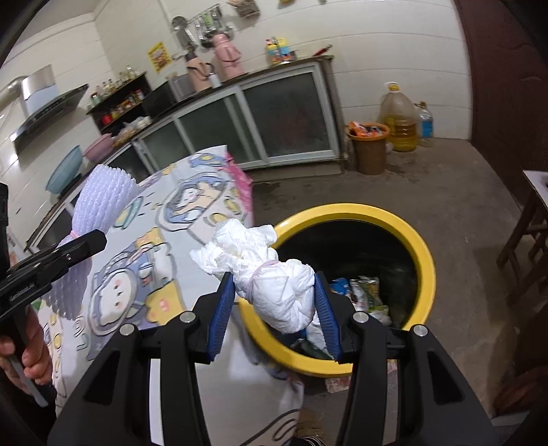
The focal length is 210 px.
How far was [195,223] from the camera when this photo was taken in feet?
1.214

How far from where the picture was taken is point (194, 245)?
1.059ft

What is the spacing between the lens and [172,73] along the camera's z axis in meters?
1.352

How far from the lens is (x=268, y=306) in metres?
0.101

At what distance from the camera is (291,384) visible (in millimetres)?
213

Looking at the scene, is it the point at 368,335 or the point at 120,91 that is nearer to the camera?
the point at 368,335

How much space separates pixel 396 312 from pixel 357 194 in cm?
88.0

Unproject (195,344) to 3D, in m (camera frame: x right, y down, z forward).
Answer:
(-0.029, 0.045, 0.065)

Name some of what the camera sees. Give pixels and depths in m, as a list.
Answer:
- brown bin (370,148): 1.059 m
- yellow-rimmed trash bin (425,261): 0.223 m
- oil jug (399,120): 1.148 m

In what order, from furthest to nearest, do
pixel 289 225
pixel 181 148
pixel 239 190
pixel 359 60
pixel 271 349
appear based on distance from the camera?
pixel 181 148, pixel 359 60, pixel 239 190, pixel 289 225, pixel 271 349

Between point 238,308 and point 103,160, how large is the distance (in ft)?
6.403

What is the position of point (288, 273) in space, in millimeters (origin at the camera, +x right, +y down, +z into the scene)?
(7, 27, 109)

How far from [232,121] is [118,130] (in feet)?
5.625

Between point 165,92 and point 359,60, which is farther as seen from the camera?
point 165,92

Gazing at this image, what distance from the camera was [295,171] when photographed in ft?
4.510

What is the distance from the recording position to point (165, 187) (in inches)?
22.11

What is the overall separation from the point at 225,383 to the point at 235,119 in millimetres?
1335

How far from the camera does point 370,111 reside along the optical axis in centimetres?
136.4
